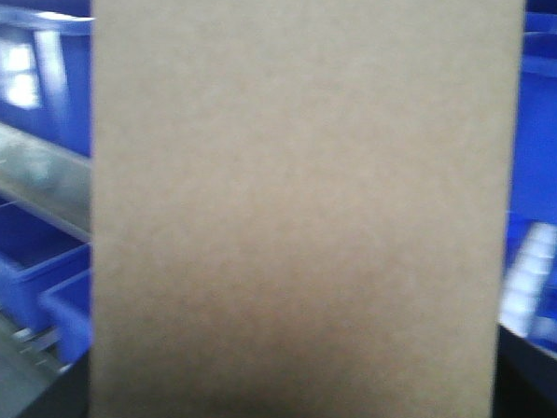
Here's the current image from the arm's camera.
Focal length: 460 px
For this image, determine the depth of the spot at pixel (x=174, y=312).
7.6 centimetres.
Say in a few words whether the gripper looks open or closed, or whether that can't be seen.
Can't be seen clearly
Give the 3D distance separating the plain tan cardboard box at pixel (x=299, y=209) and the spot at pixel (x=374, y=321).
2.1 centimetres.
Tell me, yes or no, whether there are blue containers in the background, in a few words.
Yes, there are blue containers.
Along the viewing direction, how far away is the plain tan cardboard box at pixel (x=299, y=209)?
7.2 centimetres.
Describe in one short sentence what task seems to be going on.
An item seems to be being picked or sorted in an area with plastic bins.
